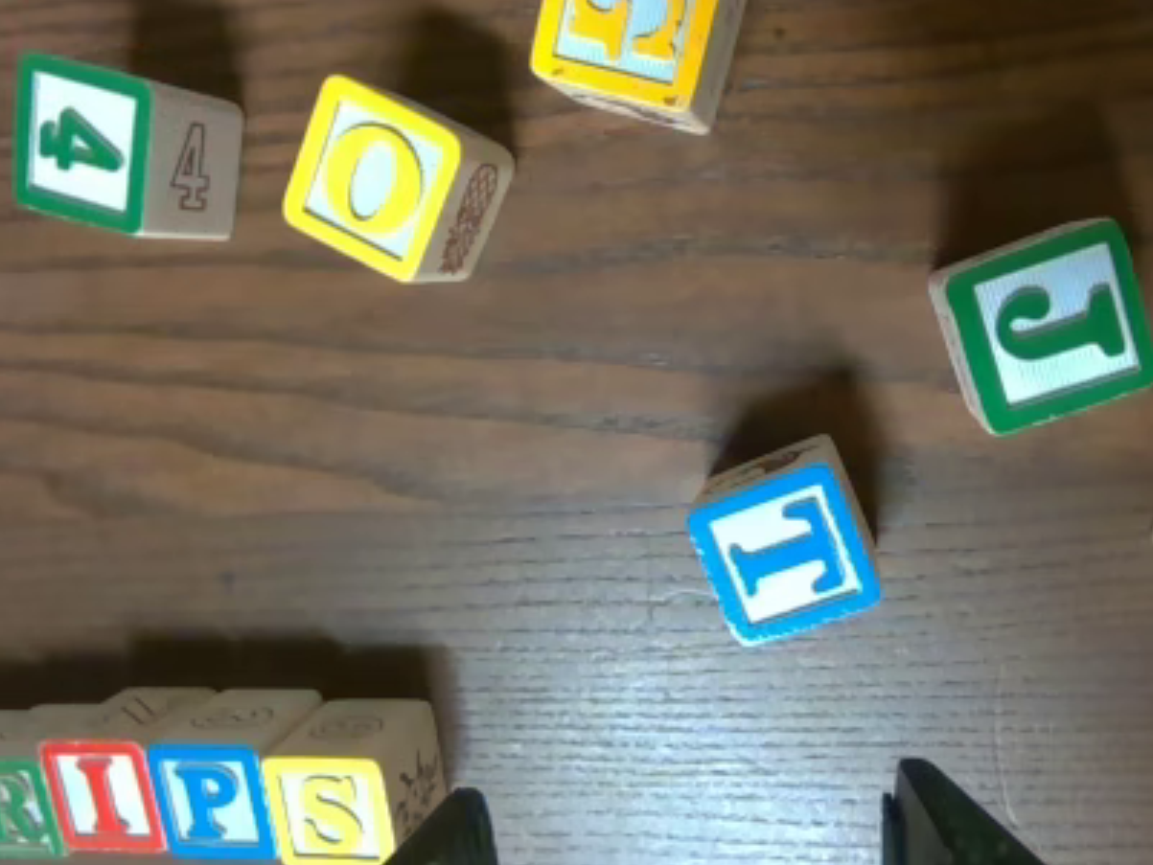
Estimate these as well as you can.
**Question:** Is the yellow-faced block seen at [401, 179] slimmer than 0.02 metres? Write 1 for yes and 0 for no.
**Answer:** 0

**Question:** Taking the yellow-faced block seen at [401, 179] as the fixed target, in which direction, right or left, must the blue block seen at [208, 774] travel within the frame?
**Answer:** Right

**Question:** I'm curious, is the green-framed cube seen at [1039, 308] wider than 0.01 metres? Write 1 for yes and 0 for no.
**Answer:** 1

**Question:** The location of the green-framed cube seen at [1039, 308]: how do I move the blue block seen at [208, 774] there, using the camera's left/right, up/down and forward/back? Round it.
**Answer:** 0.17 metres right / 0.10 metres up / 0.06 metres back

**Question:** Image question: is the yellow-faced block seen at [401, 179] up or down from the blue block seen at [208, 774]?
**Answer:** Up

